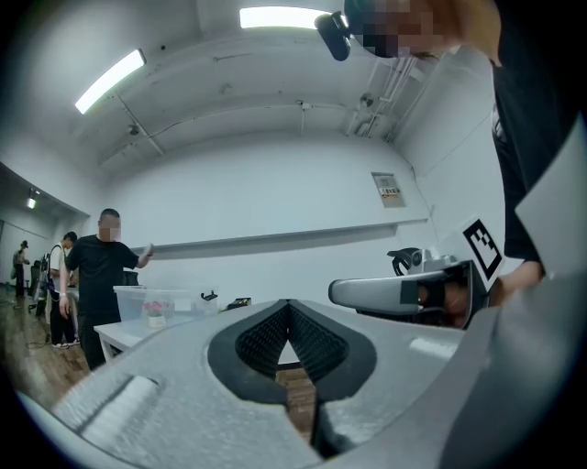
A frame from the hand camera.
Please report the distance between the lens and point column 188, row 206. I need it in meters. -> Roughly 1.441 meters
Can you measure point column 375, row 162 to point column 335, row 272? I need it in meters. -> Roughly 1.723 meters
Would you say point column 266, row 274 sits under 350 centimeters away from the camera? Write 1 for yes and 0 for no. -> 1
